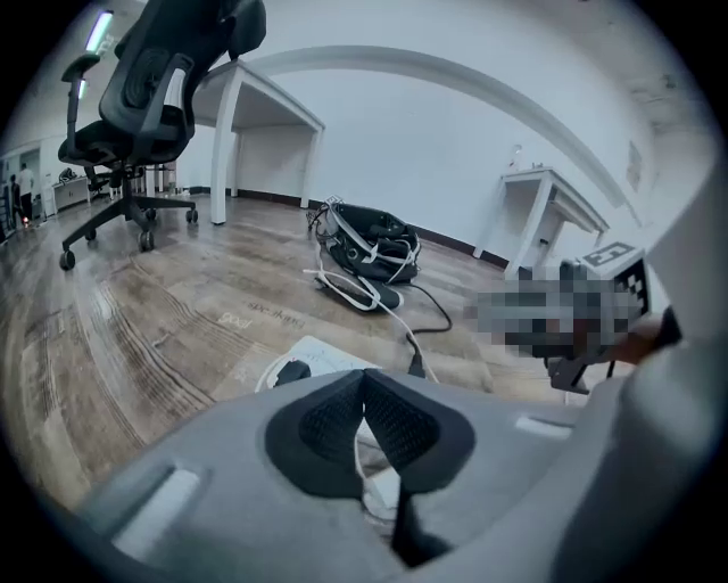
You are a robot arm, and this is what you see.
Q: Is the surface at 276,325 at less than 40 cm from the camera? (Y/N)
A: Y
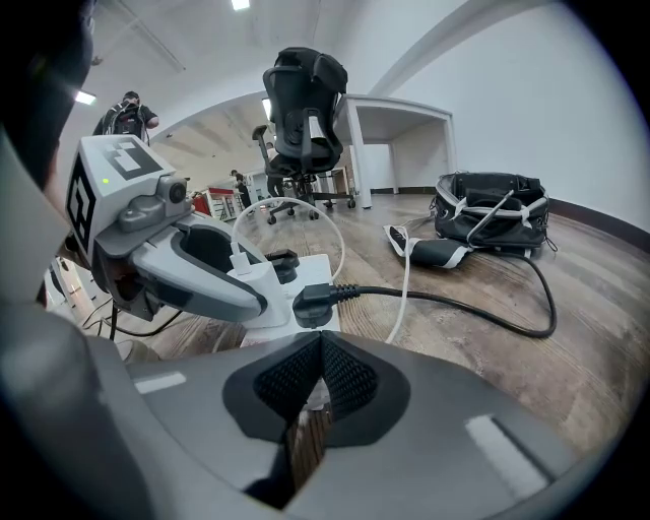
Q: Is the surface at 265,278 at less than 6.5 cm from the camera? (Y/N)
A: N
